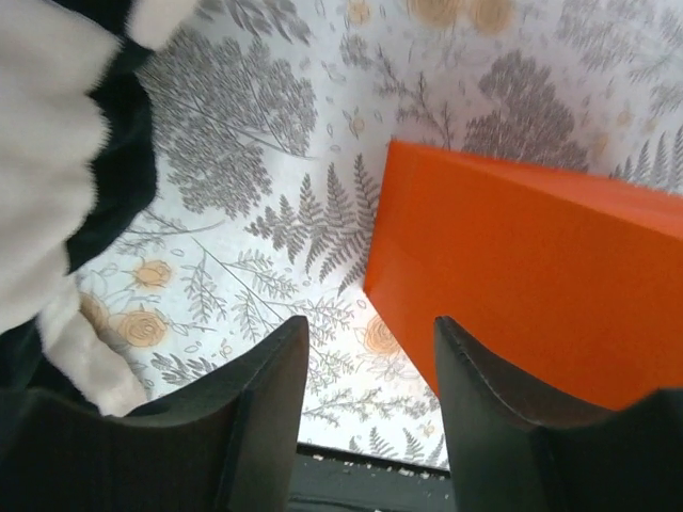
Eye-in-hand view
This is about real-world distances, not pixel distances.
- If I drew a straight line from point <151, 24> to point <682, 189>, how long would it be? Use a full sentence.
- The vector from point <151, 24> to point <682, 189> has a length of 17.1 inches.
- What's the distance between point <313, 93> and point <437, 478>? Use a full sentence.
- Point <437, 478> lies at a distance from point <313, 93> of about 14.3 inches.
- Camera-wise, point <682, 189> or point <29, 331>, which is closer? Use a full sentence.
- Out of point <682, 189> and point <29, 331>, closest to the camera is point <29, 331>.
- What distance separates point <313, 93> from the camera? Use a full sentence.
- The picture puts point <313, 93> at a depth of 11.2 inches.
- Is point <228, 443> nearer to the camera than point <151, 24>, or the other way round? Use a full sentence.
- Checking point <151, 24> against point <228, 443>, the one with less depth is point <228, 443>.
- Is it point <437, 478> or point <310, 56> that's closer to the camera? Use a full sentence.
- Comparing how far point <437, 478> and point <310, 56> are from the camera, the nearer is point <310, 56>.
